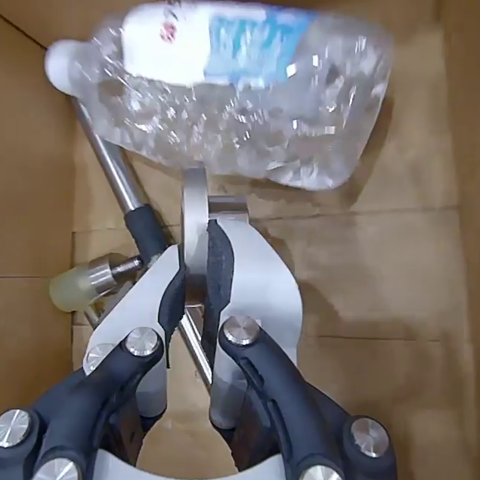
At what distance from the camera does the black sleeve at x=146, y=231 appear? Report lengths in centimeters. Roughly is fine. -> Estimated at 20 cm.
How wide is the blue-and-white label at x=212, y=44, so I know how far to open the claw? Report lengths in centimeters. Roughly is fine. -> About 3 cm.
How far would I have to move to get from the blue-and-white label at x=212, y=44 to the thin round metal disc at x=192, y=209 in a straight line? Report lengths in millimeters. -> Around 79 mm, point to point.
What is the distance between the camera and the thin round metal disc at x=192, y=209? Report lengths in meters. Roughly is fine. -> I'd estimate 0.12 m.
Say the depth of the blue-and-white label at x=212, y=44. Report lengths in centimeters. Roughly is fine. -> The camera is 15 cm from the blue-and-white label at x=212, y=44.
